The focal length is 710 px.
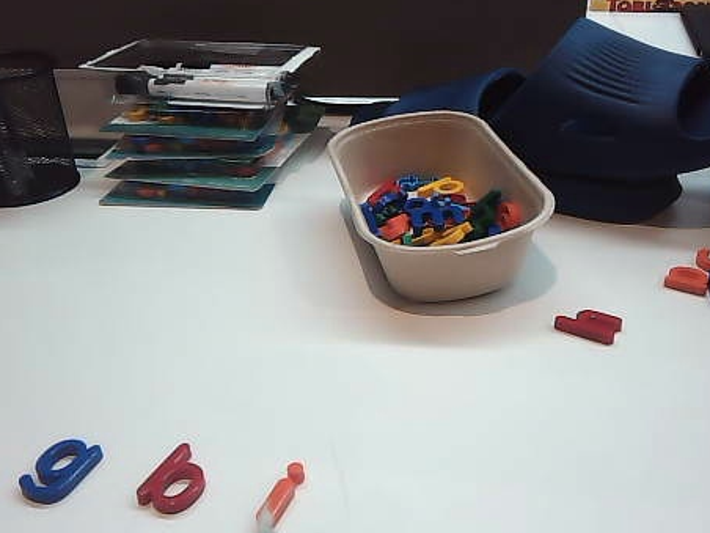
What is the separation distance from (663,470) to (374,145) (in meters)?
0.314

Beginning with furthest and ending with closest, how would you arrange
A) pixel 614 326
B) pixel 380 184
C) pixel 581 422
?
1. pixel 380 184
2. pixel 614 326
3. pixel 581 422

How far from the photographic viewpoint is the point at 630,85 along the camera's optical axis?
0.474 metres

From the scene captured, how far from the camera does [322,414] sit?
0.338 m

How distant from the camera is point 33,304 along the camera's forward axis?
1.429 feet

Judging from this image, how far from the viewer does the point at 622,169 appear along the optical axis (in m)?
0.478

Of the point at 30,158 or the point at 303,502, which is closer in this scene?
the point at 303,502

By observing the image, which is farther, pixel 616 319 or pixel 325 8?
pixel 325 8

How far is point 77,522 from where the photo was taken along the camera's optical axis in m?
0.287

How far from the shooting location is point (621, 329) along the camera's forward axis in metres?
0.390

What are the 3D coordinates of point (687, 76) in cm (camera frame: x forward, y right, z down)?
(47.6, 22.0, -12.6)

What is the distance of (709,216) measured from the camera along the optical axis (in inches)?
20.01

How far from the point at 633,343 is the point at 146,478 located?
0.253 meters

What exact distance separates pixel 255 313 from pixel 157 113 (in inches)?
9.89

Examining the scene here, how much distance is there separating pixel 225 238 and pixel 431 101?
19.9 centimetres

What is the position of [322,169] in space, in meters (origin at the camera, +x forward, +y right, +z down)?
(0.612, -0.028, -0.083)

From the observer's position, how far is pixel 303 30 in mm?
685

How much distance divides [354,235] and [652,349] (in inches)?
8.38

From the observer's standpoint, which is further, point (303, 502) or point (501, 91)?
point (501, 91)

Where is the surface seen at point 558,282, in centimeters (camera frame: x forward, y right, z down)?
(43.7, 12.5, 1.0)

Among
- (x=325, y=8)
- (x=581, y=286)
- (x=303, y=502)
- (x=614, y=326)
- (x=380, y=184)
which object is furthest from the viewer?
(x=325, y=8)

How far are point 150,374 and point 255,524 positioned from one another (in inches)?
4.68

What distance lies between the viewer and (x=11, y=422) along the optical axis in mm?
341
